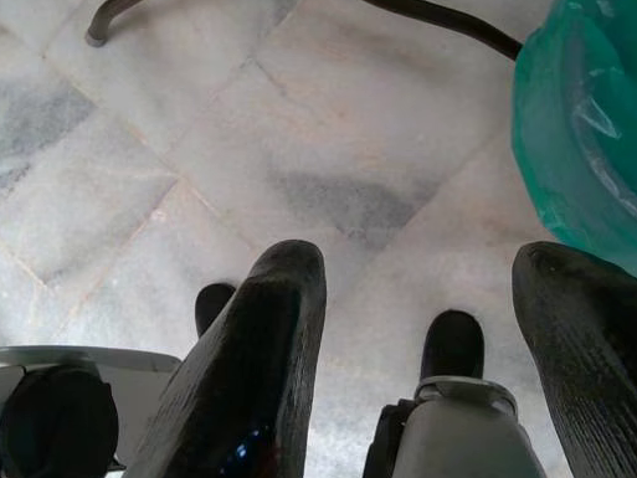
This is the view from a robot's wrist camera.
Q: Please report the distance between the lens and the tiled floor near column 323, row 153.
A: 0.665m
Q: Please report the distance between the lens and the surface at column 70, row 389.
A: 0.322m
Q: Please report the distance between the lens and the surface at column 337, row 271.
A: 0.648m
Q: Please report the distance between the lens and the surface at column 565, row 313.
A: 0.077m
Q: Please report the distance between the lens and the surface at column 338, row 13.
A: 0.678m
